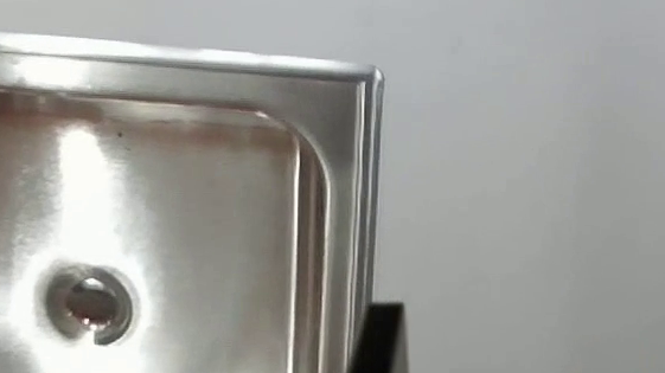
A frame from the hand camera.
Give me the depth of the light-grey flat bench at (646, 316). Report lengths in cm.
53.2 cm or so.
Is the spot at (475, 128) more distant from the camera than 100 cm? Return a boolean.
False
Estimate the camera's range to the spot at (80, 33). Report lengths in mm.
The camera is 574 mm from the spot at (80, 33).
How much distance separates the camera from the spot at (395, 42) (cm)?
Roughly 53.2 cm from the viewpoint.
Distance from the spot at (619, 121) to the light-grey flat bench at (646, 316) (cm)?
I get 12.8 cm.
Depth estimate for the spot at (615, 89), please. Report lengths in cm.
About 50.8 cm.
